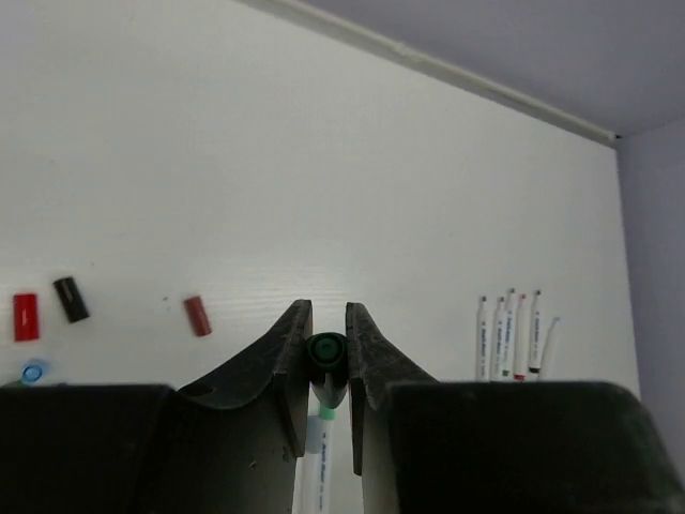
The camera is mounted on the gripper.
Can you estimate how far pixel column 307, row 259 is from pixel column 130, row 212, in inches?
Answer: 5.9 in.
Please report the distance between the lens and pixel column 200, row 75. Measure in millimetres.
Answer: 345 mm.
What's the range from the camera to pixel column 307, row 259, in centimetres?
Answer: 38.2 cm.
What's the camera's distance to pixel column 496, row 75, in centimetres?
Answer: 56.4 cm.
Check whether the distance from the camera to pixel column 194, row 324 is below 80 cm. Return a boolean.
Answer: True
